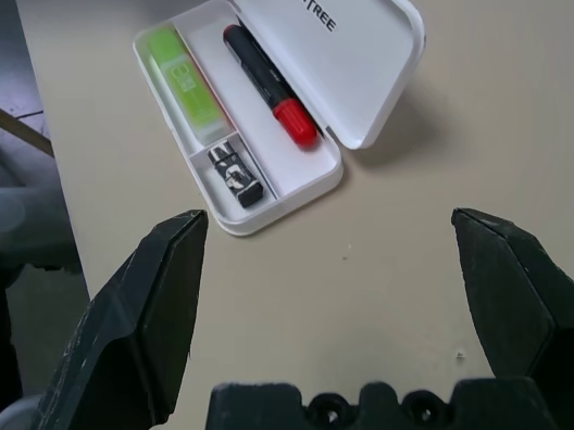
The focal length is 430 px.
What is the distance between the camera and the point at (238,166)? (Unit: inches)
Approx. 10.6 inches.
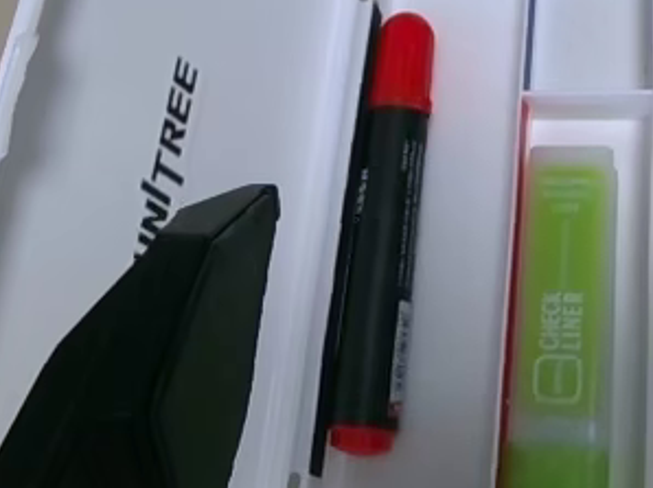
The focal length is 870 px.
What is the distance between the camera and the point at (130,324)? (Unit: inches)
Approx. 3.6 inches.
